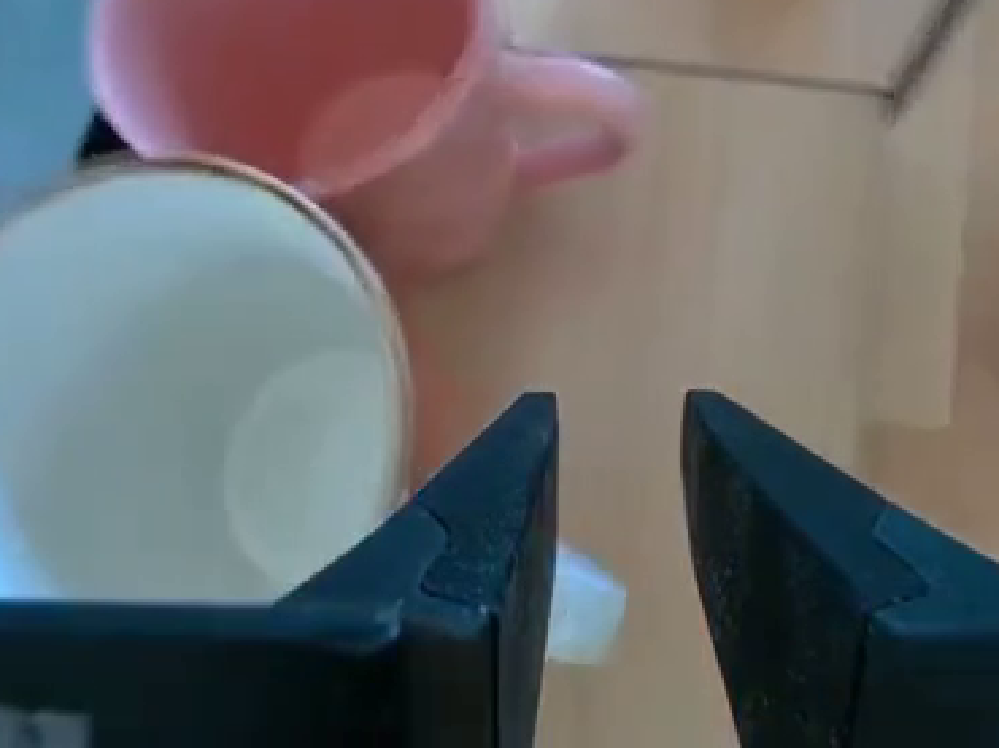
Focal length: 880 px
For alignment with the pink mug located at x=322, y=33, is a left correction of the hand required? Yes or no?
yes

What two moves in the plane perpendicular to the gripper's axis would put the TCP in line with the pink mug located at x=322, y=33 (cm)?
6.6 cm to the left, 3.6 cm up

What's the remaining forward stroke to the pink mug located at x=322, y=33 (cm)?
about 13.7 cm

